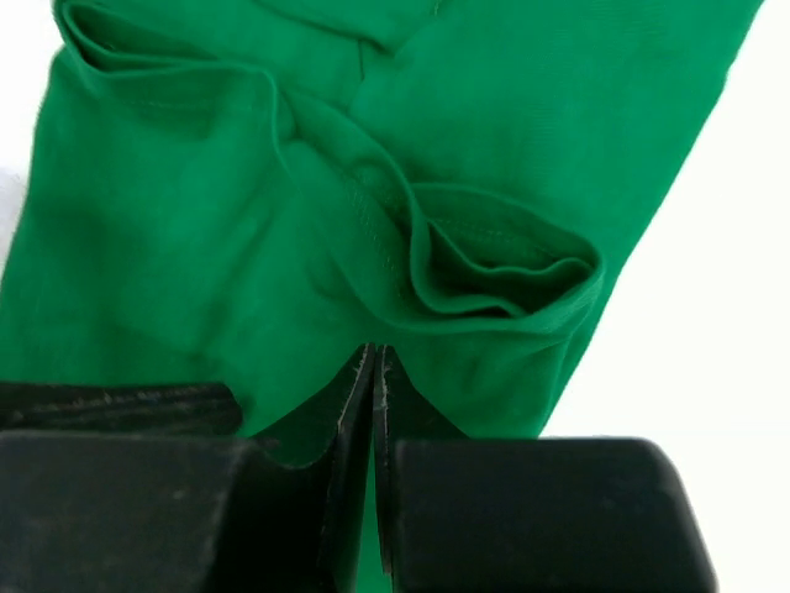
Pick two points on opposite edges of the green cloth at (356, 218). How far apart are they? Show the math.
Actual span ≈ 23.7 cm
Opposite edges: (22, 218), (649, 218)
Span in pixels = 649 - 22 = 627 px
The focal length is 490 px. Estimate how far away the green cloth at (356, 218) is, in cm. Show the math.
Distance from the camera = focal length · actual span / span in pixels = 490 · 23.7 / 627 = 18.5 cm
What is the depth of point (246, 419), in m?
0.190
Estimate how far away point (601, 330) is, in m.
0.184
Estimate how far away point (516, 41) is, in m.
0.154
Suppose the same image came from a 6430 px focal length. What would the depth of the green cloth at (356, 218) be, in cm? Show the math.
Distance from the camera = focal length · actual span / span in pixels = 6430 · 23.7 / 627 = 243.0 cm
